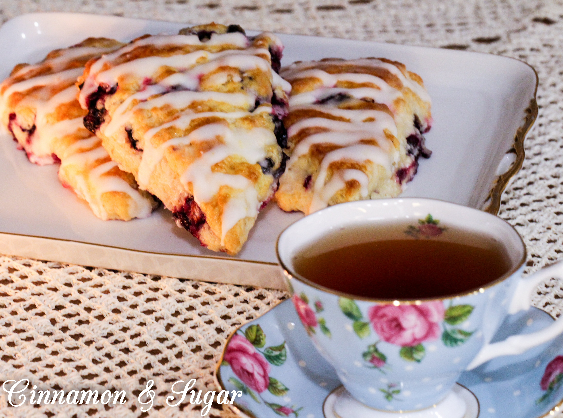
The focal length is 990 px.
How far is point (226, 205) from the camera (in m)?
0.551
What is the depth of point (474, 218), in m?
0.405
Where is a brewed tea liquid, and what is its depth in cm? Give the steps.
Position in the image: (405, 265)
Edge pixels: (295, 267), (509, 264)
Size in pixels = sqrt((509 - 295)^2 + (267 - 264)^2) = 214 px
Real size ≈ 8.5 cm
Depth = focal length * real size / size in pixels = 990 * 8.5 / 214 = 39.3 cm
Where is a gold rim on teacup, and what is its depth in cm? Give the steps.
Position in the image: (399, 302)
Edge pixels: (281, 266), (526, 255)
Size in pixels = sqrt((526 - 281)^2 + (266 - 255)^2) = 245 px
Real size ≈ 9.2 cm
Depth = focal length * real size / size in pixels = 990 * 9.2 / 245 = 37.2 cm
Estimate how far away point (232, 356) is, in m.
0.408
